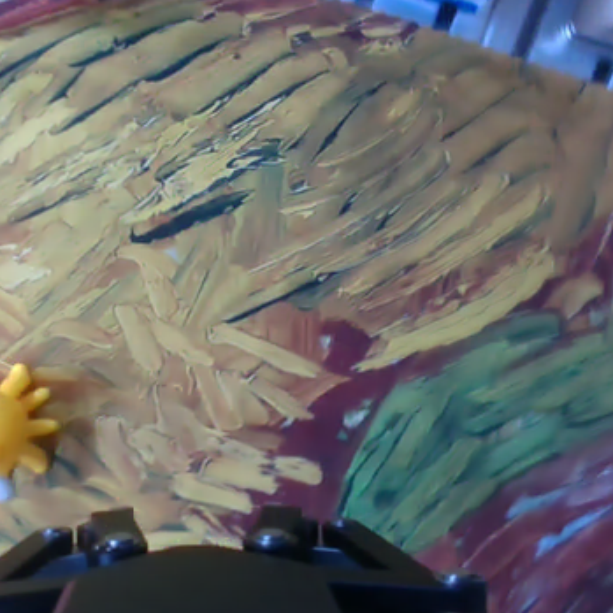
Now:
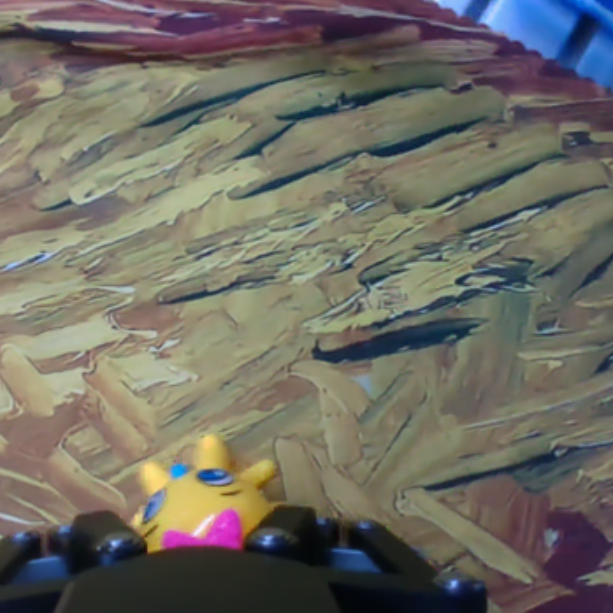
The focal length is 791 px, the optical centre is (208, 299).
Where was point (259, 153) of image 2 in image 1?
[64, 96]
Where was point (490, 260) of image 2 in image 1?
[249, 145]
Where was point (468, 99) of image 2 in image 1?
[213, 24]
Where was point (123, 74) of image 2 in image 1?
out of view
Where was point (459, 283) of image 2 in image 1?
[229, 166]
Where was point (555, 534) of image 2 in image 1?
[328, 338]
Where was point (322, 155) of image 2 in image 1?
[111, 88]
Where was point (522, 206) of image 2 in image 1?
[267, 99]
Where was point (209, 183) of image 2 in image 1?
[34, 126]
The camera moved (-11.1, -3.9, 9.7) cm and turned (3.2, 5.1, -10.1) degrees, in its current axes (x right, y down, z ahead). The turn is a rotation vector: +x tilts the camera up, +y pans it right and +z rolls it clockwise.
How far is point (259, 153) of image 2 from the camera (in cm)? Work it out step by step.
Match in image 1: (64, 96)
Lens distortion: small
Without the rotation = (64, 96) rotated by (-3.2, -5.1, 10.1) degrees = (27, 111)
Disparity in x = 27 - 259 = -232 px
Pixels from centre = 27 - 208 = -181 px
Depth = (focal length · move right - pixels from centre · move ahead) / disparity = (791 · (-11.1) - (-181) · 9.7) / (-232) = (-8780.1 - (-1755.7)) / (-232) = -7024.4 / (-232) = 30.3 cm
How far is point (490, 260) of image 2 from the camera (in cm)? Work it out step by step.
Match in image 1: (249, 145)
Lens distortion: small
Without the rotation = (249, 145) rotated by (-3.2, -5.1, 10.1) degrees = (201, 194)
Disparity in x = 201 - 490 = -289 px
Pixels from centre = 201 - 208 = -7 px
Depth = (focal length · move right - pixels from centre · move ahead) / disparity = (791 · (-11.1) - (-7) · 9.7) / (-289) = (-8780.1 - (-67.9)) / (-289) = -8712.2 / (-289) = 30.1 cm
